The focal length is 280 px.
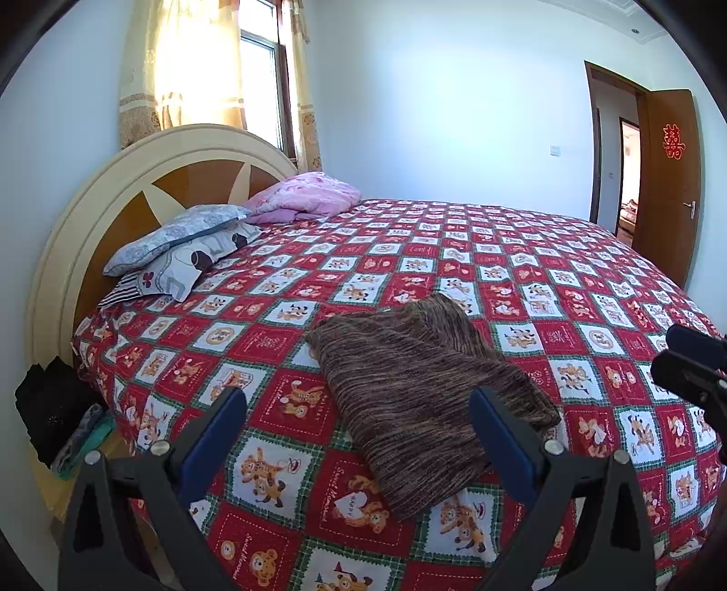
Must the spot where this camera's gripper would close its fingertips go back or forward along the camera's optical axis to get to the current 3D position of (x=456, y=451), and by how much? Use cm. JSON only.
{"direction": "forward", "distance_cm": 7.0}

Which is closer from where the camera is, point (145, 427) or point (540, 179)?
point (145, 427)

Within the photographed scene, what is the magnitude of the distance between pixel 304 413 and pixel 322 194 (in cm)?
103.8

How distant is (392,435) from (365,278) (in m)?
0.365

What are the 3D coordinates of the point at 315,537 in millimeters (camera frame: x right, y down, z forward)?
(-32, 182, 166)

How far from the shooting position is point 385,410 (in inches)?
9.24

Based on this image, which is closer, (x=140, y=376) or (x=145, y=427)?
(x=145, y=427)

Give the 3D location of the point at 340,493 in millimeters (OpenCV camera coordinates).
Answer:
(-13, 152, 195)

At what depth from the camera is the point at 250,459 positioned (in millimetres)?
221

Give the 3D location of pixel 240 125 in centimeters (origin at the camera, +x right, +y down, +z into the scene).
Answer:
(-60.2, -95.6, 112.2)

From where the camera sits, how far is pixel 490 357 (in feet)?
0.959

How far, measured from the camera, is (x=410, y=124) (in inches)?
73.97

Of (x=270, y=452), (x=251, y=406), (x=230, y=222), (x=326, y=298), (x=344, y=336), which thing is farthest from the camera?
(x=230, y=222)

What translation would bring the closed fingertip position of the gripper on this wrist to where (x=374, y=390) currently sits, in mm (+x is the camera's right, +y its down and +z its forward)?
(18, 41, 124)

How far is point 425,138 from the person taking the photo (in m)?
1.907

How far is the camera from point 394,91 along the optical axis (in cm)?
175.8

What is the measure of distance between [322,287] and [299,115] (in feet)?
5.543

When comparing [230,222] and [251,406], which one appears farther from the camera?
[230,222]

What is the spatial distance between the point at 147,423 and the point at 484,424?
1.207 ft

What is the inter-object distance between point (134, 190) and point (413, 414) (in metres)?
0.976

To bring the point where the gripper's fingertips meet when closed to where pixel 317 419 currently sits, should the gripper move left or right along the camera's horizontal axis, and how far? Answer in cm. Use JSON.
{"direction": "left", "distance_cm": 3.7}

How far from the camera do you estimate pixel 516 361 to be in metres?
0.298

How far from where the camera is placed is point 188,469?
0.197 ft

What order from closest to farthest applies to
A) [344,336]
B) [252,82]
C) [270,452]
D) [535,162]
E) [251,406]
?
[270,452], [251,406], [344,336], [252,82], [535,162]

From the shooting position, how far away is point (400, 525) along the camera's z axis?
16.8 centimetres

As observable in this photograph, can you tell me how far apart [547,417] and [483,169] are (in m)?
2.274

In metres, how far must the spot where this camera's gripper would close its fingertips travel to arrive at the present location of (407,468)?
0.118
